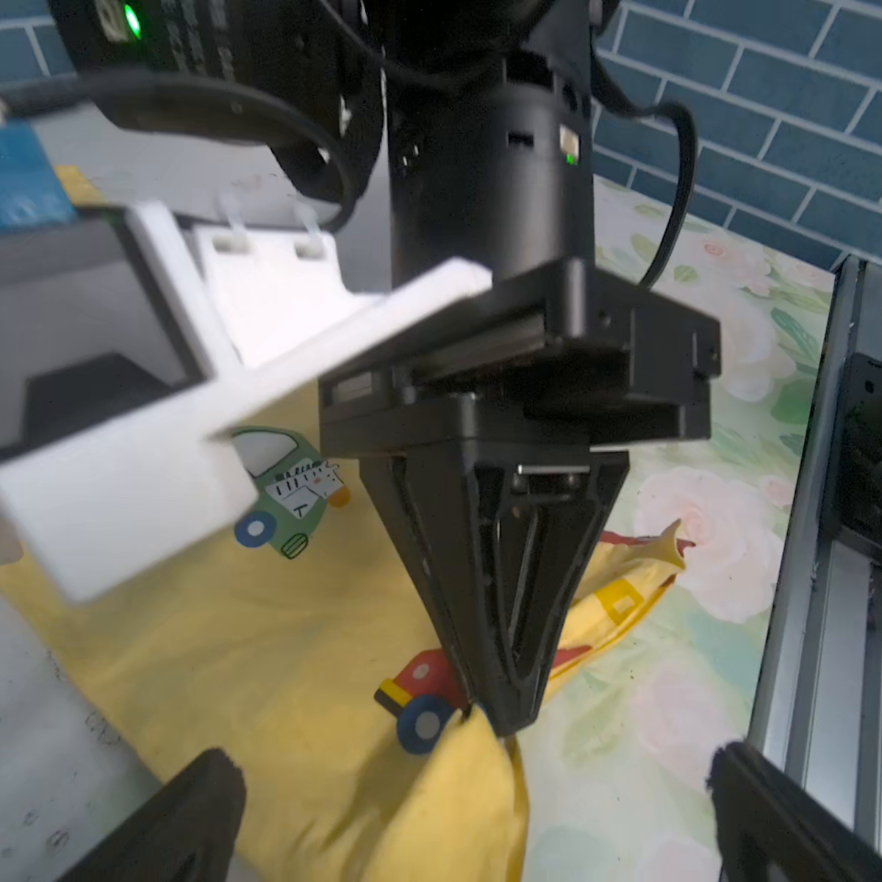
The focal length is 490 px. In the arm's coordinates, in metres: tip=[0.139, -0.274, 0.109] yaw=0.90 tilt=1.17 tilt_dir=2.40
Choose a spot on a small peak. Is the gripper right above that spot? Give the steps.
Small peak: at (495, 733)
Going straight down, the gripper lands at: (425, 824)
Offset right in the image: about 0.012 m
Offset up in the image: about 0.012 m
Image right, in the arm's axes = (cos(yaw), sin(yaw)) = (cos(0.90), sin(0.90)) = (0.622, 0.783)
Image up, in the arm's axes = (-sin(yaw), cos(yaw)) = (-0.783, 0.622)
Move = offset right * image right + offset up * image up = 0.012 * (0.622, 0.783) + 0.012 * (-0.783, 0.622) = (-0.002, 0.017) m
Goal = tip + move = (0.139, -0.274) + (-0.002, 0.017) = (0.137, -0.257) m
Length of the move = sqrt((-0.002)^2 + 0.017^2) = 0.017 m
Lined up (within 0.02 m)? 0.017 < 0.02, so yes
